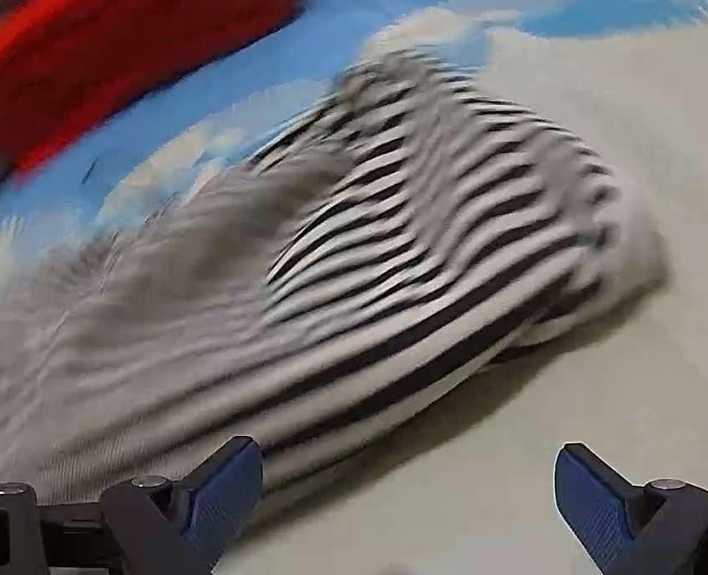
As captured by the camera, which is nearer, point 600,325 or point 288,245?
point 600,325

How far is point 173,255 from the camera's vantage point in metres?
0.367

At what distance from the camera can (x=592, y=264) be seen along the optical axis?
0.216m

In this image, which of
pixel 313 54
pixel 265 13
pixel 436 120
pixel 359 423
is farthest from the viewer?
pixel 265 13

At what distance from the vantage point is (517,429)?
0.208m

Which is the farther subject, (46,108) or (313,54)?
(46,108)

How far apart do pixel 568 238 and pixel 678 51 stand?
0.243 metres

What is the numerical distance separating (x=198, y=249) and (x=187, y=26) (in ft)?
2.257

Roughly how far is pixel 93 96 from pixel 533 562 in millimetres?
994

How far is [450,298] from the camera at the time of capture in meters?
0.227

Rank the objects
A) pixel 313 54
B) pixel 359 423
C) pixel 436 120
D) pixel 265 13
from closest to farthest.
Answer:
pixel 359 423
pixel 436 120
pixel 313 54
pixel 265 13

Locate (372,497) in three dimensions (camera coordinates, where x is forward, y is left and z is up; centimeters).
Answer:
(21.4, -0.6, -7.4)

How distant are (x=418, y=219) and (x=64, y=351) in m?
0.221

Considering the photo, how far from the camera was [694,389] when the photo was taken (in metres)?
0.186

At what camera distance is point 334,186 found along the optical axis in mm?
365

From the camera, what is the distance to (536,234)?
229 mm

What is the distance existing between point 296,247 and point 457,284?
0.129 m

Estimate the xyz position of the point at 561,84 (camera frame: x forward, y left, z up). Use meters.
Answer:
(0.394, -0.138, 0.138)

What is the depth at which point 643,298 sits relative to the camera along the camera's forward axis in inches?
8.90

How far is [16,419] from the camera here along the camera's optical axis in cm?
32.9

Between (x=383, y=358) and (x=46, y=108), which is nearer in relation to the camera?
(x=383, y=358)

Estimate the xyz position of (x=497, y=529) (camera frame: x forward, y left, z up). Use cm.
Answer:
(18.3, -4.4, -7.5)

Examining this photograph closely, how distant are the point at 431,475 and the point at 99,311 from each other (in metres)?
0.237
